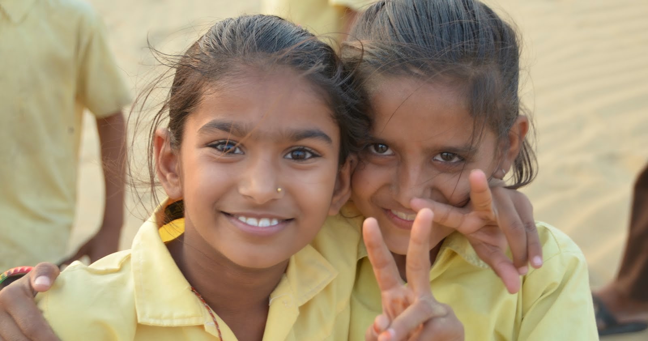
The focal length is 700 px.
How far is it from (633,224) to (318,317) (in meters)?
2.18

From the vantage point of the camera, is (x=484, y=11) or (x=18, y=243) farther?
(x=18, y=243)

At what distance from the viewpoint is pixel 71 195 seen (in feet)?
8.50

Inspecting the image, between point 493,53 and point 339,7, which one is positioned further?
point 339,7

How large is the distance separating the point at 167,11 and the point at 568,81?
4.31 m

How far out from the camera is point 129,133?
3.40m

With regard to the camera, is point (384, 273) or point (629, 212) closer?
point (384, 273)

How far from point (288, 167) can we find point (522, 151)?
0.84 m

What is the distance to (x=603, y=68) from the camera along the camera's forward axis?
596 cm

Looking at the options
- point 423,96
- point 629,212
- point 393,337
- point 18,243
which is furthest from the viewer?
point 629,212

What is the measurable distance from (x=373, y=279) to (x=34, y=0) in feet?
4.90

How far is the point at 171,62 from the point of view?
1796 mm

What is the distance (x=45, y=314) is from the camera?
1.51 m

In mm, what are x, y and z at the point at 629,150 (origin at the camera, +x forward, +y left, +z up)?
(4719, -2055, 138)

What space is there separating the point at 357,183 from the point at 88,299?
2.33 feet

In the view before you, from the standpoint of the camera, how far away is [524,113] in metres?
2.04

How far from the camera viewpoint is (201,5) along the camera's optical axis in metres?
7.91

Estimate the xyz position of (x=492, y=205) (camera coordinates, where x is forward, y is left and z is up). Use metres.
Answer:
(1.70, -0.41, -0.09)

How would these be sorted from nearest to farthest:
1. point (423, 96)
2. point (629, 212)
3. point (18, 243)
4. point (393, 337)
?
1. point (393, 337)
2. point (423, 96)
3. point (18, 243)
4. point (629, 212)

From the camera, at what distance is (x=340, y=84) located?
1.70 metres

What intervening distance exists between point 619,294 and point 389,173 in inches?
84.7

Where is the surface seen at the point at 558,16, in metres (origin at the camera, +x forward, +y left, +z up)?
(6.88, -2.30, 1.51)

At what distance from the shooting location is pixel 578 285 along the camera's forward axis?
1771 mm
